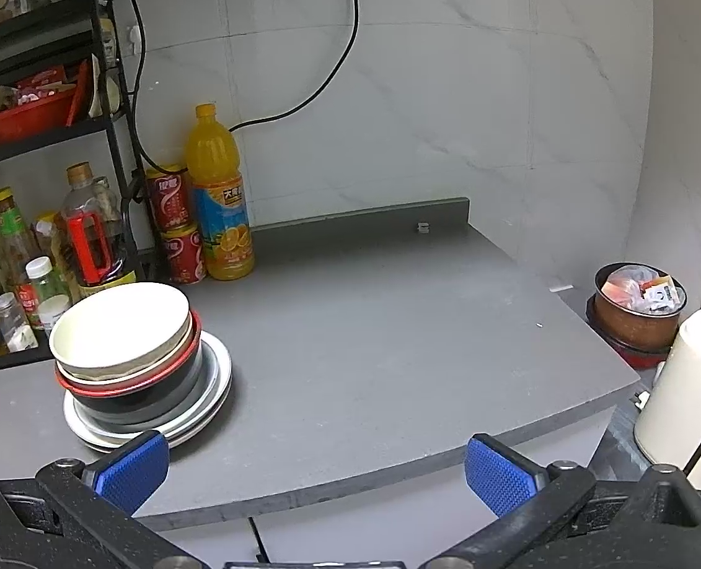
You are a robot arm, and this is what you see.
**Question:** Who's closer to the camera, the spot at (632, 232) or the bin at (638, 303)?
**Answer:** the bin at (638, 303)

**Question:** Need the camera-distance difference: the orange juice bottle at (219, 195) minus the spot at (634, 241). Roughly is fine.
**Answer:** about -16 in

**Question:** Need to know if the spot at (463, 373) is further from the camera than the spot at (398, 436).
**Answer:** yes

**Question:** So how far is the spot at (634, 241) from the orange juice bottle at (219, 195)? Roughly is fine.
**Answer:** about 41 in

